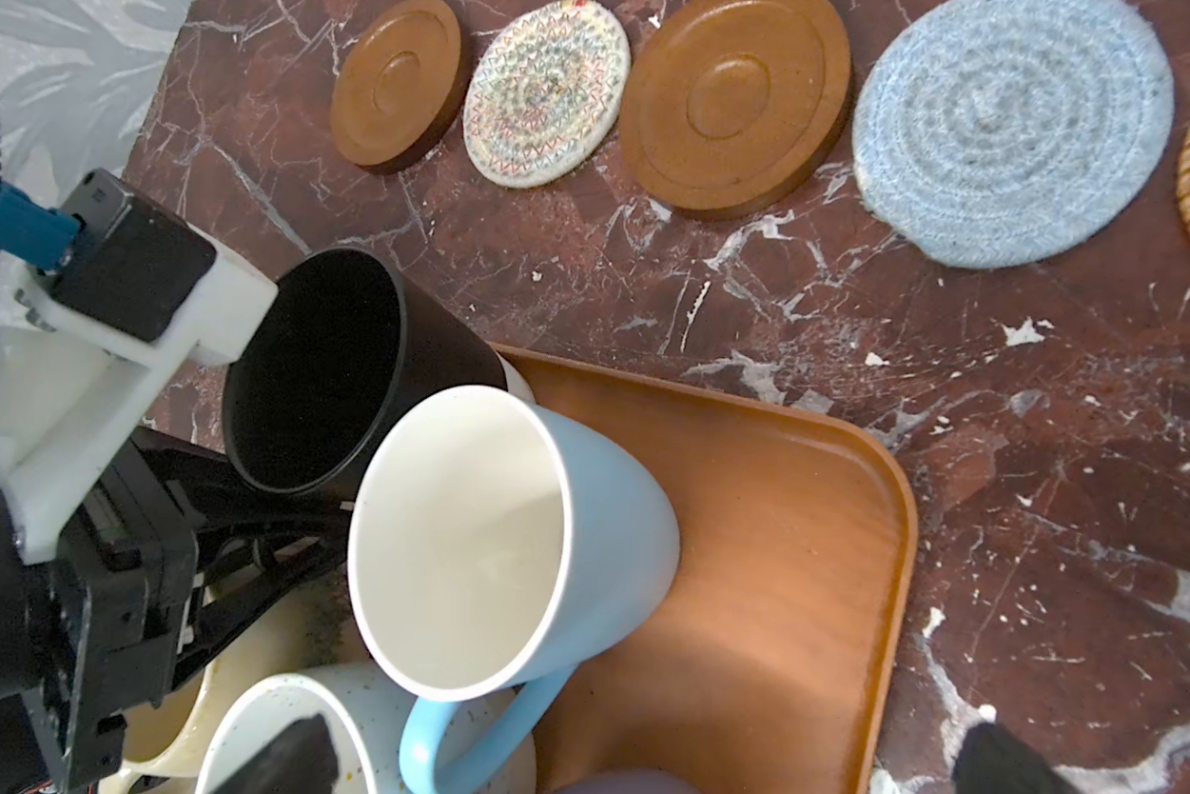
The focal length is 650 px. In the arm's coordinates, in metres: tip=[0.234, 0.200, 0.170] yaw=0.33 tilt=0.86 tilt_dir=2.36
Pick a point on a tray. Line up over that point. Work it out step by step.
Tray: pixel (737, 697)
Going straight down, the gripper lands at: (833, 649)
Offset right in the image ≈ -0.037 m
Offset up in the image ≈ -0.017 m
Image right, in the arm's axes = (cos(yaw), sin(yaw)) = (cos(0.33), sin(0.33)) = (0.946, 0.324)
Image up, in the arm's axes = (-sin(yaw), cos(yaw)) = (-0.324, 0.946)
Move = offset right · image right + offset up · image up = -0.037 · (0.946, 0.324) + (-0.017) · (-0.324, 0.946) = (-0.029, -0.028) m
Target = tip + move = (0.234, 0.200) + (-0.029, -0.028) = (0.205, 0.172) m
Length of the move = √((-0.029)² + (-0.028)²) = 0.040 m
Lined up before moving (within 0.02 m)? 0.040 ≥ 0.02, so no
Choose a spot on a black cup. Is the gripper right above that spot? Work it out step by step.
Black cup: pixel (357, 344)
Going straight down, the gripper lands at: (833, 649)
Offset right in the image ≈ -0.183 m
Offset up in the image ≈ 0.119 m
Image right, in the arm's axes = (cos(yaw), sin(yaw)) = (cos(0.33), sin(0.33)) = (0.946, 0.324)
Image up, in the arm's axes = (-sin(yaw), cos(yaw)) = (-0.324, 0.946)
Move = offset right · image right + offset up · image up = -0.183 · (0.946, 0.324) + 0.119 · (-0.324, 0.946) = (-0.212, 0.053) m
Target = tip + move = (0.234, 0.200) + (-0.212, 0.053) = (0.022, 0.253) m
Length of the move = √((-0.212)² + 0.053²) = 0.219 m
Lined up (within 0.02 m)? 0.219 ≥ 0.02, so no
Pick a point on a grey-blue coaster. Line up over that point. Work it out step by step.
Grey-blue coaster: pixel (1016, 98)
Going straight down, the gripper lands at: (833, 649)
Offset right in the image ≈ 0.085 m
Offset up in the image ≈ 0.182 m
Image right, in the arm's axes = (cos(yaw), sin(yaw)) = (cos(0.33), sin(0.33)) = (0.946, 0.324)
Image up, in the arm's axes = (-sin(yaw), cos(yaw)) = (-0.324, 0.946)
Move = offset right · image right + offset up · image up = 0.085 · (0.946, 0.324) + 0.182 · (-0.324, 0.946) = (0.021, 0.200) m
Target = tip + move = (0.234, 0.200) + (0.021, 0.200) = (0.255, 0.400) m
Length of the move = √(0.021² + 0.200²) = 0.201 m
Lined up before moving (within 0.02 m)? 0.201 ≥ 0.02, so no
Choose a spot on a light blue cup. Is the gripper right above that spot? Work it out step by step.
Light blue cup: pixel (516, 526)
Going straight down, the gripper lands at: (833, 649)
Offset right in the image ≈ -0.114 m
Offset up in the image ≈ 0.042 m
Image right, in the arm's axes = (cos(yaw), sin(yaw)) = (cos(0.33), sin(0.33)) = (0.946, 0.324)
Image up, in the arm's axes = (-sin(yaw), cos(yaw)) = (-0.324, 0.946)
Move = offset right · image right + offset up · image up = -0.114 · (0.946, 0.324) + 0.042 · (-0.324, 0.946) = (-0.121, 0.003) m
Target = tip + move = (0.234, 0.200) + (-0.121, 0.003) = (0.113, 0.203) m
Length of the move = √((-0.121)² + 0.003²) = 0.121 m
Lined up (within 0.02 m)? 0.121 ≥ 0.02, so no
